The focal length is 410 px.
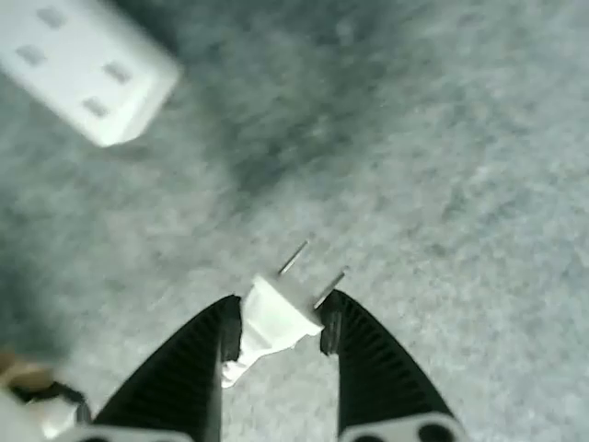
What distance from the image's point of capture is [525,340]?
170 mm

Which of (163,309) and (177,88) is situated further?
(163,309)

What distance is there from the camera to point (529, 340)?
0.170 metres

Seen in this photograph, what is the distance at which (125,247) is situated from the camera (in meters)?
0.161

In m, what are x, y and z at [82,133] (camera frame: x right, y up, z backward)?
(-0.076, 0.030, -0.142)

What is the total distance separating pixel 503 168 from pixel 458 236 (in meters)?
0.028

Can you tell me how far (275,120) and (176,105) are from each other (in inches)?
1.29

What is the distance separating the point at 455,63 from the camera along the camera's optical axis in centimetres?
12.7

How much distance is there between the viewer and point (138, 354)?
0.184 metres

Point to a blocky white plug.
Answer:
(274,322)

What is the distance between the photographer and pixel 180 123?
138mm

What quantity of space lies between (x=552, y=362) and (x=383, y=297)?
0.259 feet

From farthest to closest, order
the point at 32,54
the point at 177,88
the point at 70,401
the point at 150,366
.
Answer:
the point at 70,401 → the point at 177,88 → the point at 32,54 → the point at 150,366

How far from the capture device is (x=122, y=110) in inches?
4.57

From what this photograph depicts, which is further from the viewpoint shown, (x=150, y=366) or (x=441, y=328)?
(x=441, y=328)

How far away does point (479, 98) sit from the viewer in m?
0.131

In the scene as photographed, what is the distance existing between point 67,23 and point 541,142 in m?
0.144

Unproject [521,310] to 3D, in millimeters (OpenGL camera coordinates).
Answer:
(85, -35, -164)
